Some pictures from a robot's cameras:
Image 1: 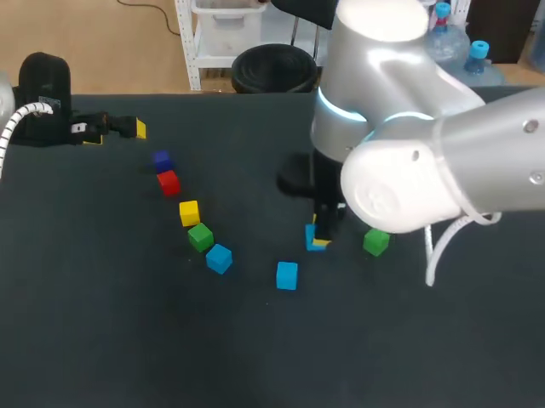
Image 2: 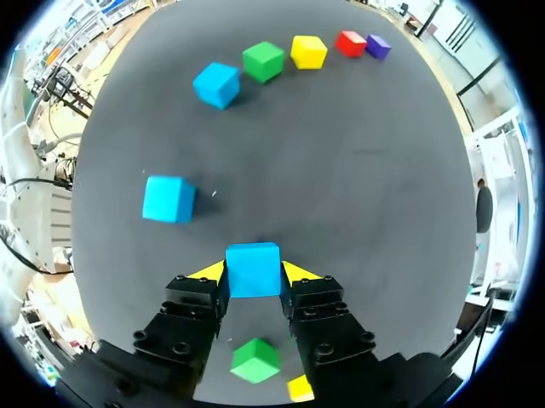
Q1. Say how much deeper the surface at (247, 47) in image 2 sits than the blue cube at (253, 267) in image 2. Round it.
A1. 7 centimeters.

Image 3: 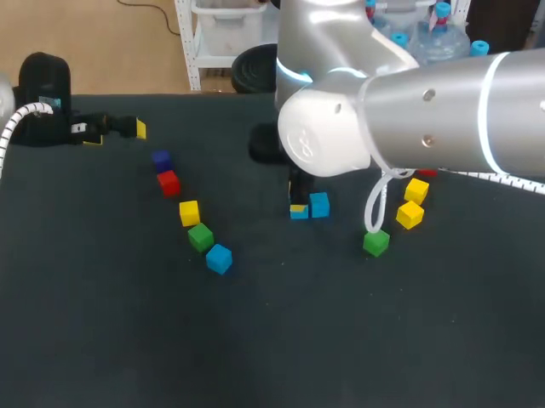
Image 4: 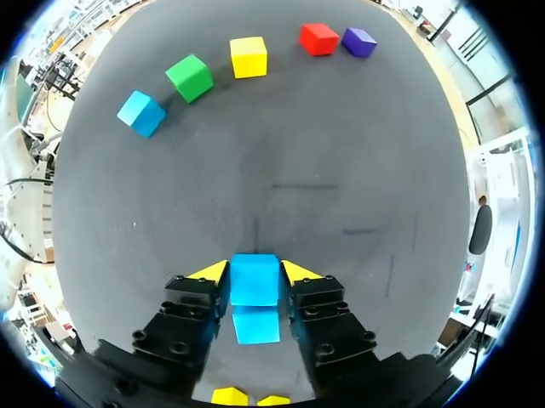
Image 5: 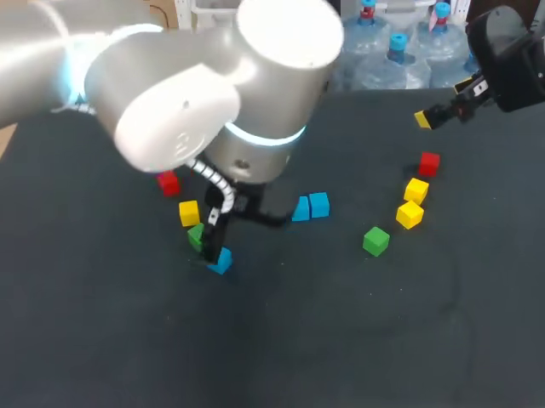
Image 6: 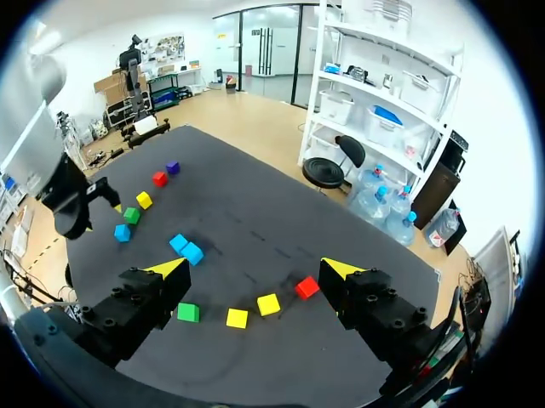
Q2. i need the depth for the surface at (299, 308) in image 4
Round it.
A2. 7 centimeters.

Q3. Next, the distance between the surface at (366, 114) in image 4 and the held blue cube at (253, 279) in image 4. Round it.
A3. 17 centimeters.

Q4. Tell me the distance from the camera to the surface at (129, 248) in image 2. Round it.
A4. 14 centimeters.

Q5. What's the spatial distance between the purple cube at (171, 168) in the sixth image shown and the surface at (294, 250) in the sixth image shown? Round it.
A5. 42 centimeters.

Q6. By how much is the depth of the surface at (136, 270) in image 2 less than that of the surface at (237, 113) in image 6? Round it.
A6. 259 centimeters.

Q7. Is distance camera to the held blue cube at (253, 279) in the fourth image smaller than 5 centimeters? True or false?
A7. False.

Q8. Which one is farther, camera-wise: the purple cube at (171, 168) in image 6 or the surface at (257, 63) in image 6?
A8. The surface at (257, 63) in image 6.

